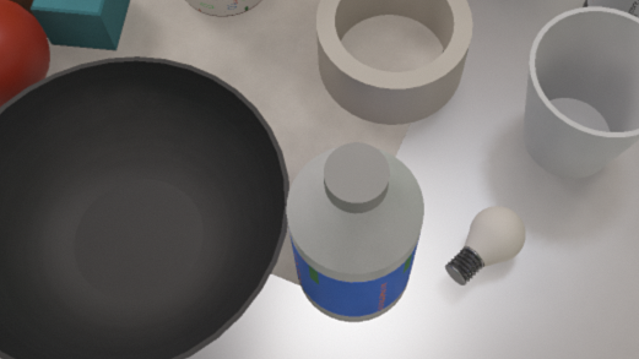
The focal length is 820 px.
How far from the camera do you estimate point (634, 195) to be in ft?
1.678

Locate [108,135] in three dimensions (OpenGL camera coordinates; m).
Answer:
(-0.131, 0.028, -0.519)

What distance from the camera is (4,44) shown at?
49.6 centimetres

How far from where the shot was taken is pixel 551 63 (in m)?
0.498

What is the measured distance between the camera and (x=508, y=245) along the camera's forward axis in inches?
18.54

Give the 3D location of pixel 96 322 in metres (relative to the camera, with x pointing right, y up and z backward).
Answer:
(-0.127, -0.081, -0.481)

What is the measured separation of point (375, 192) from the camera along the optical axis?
364mm

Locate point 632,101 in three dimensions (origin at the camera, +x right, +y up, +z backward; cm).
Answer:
(19.5, 4.9, -49.6)

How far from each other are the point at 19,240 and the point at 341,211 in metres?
0.219

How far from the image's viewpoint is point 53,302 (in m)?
0.485

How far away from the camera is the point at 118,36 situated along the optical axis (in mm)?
562

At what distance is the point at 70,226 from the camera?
0.509 m

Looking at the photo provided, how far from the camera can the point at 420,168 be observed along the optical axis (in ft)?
1.718
